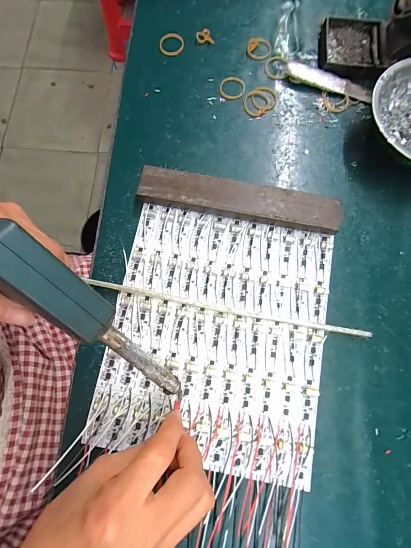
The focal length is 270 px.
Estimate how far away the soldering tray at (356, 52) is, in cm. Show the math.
Opposite edges: (318, 46), (383, 46)
True size ≈ 7.3 cm
Apparent size = 383 - 318 = 65 px
Distance = focal length * true size / apparent size = 270 * 7.3 / 65 = 30.3 cm
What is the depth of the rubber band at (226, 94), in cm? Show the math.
Opposite edges: (218, 88), (245, 88)
True size ≈ 3.0 cm
Apparent size = 245 - 218 = 27 px
Distance = focal length * true size / apparent size = 270 * 3.0 / 27 = 30.0 cm
